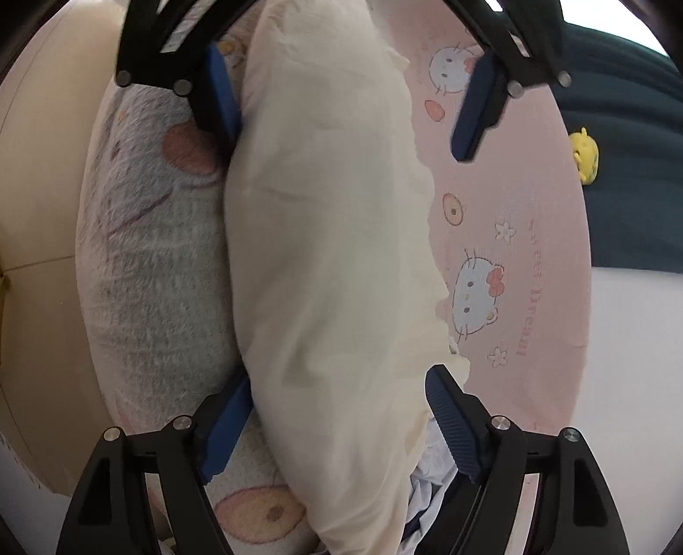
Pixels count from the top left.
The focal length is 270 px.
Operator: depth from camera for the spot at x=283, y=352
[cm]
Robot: 9.1
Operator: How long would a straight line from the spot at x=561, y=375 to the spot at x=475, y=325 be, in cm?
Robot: 30.3
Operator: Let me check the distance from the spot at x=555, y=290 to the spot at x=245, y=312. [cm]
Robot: 64.6
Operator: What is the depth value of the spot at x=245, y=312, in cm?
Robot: 9.6
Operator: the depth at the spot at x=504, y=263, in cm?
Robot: 50.3
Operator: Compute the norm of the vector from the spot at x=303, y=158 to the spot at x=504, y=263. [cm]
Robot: 54.7
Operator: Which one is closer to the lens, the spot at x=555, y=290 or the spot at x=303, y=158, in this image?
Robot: spot at x=303, y=158
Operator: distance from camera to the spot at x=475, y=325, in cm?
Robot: 53.7
